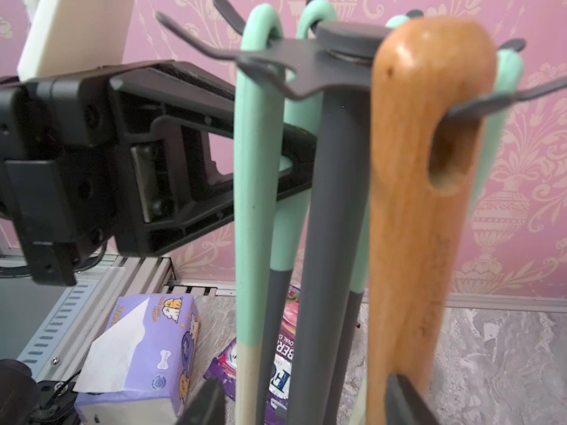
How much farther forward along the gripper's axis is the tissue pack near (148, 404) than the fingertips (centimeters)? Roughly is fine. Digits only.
18
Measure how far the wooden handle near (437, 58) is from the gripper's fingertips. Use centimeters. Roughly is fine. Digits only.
8
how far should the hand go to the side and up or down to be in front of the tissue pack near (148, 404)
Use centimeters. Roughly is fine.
left: 16; down: 27
